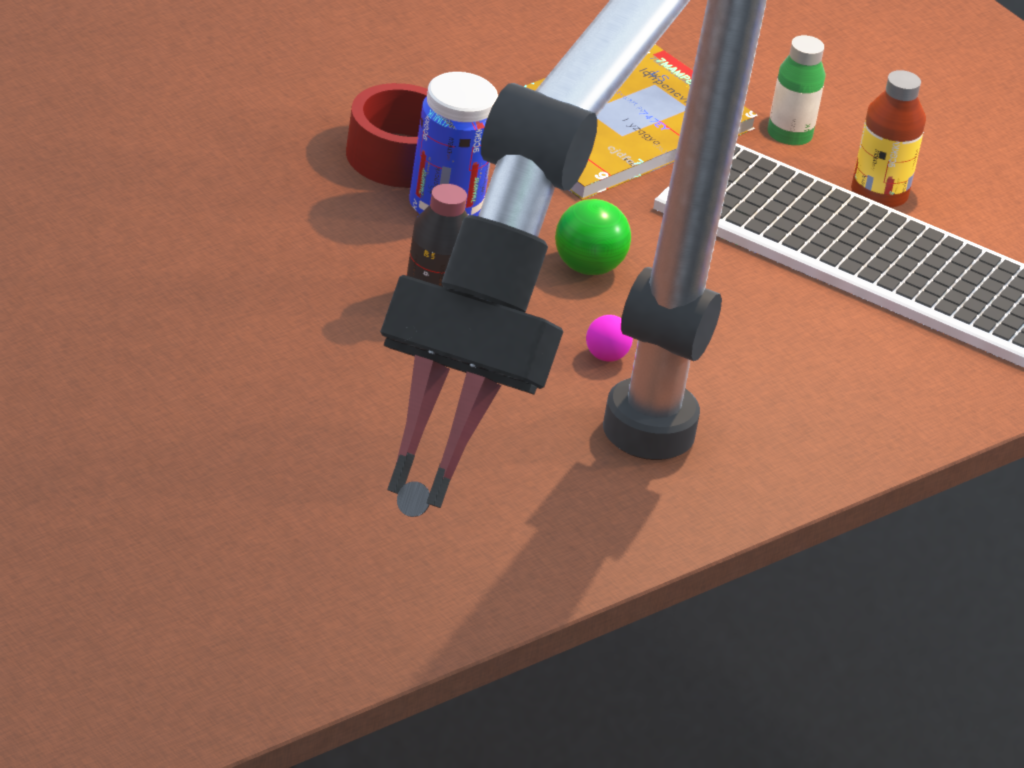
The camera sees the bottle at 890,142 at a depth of 13 feet.
